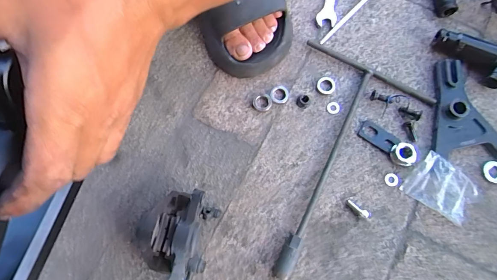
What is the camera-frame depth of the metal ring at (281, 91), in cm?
42.6
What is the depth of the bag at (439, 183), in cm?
38.9
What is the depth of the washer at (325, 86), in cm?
43.2
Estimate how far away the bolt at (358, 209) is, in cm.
39.2
